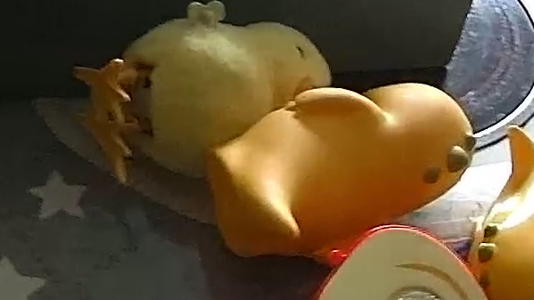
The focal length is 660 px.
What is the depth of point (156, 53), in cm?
21.8
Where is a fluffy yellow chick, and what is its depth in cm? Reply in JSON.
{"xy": [216, 85], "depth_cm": 21.4}
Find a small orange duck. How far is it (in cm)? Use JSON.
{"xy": [532, 245], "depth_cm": 19.9}
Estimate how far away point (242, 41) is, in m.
0.224
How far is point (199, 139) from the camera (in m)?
0.217
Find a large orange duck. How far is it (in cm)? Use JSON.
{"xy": [340, 174], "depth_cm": 20.3}
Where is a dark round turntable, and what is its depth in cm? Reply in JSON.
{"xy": [519, 67], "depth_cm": 33.0}
